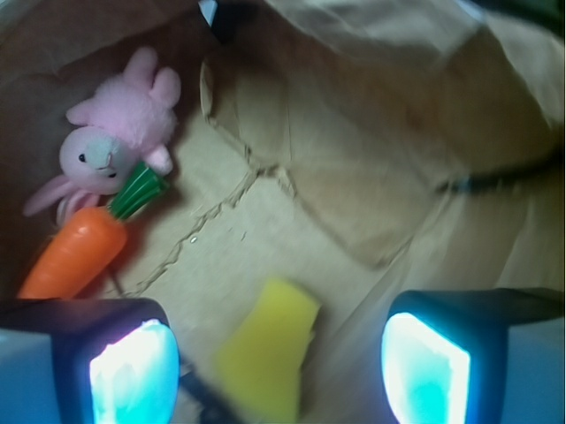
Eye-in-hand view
How far away from the viewer does point (124, 173) sit (centimeters)? -> 14.7 cm.
How far away from the viewer does point (361, 373) sit (centimeters)? -> 13.5 cm.
How far away from the viewer does point (349, 140) sit (centimeters)? -> 15.8 cm.
How far away from the viewer does point (176, 200) sit (centimeters)? -> 16.3 cm.
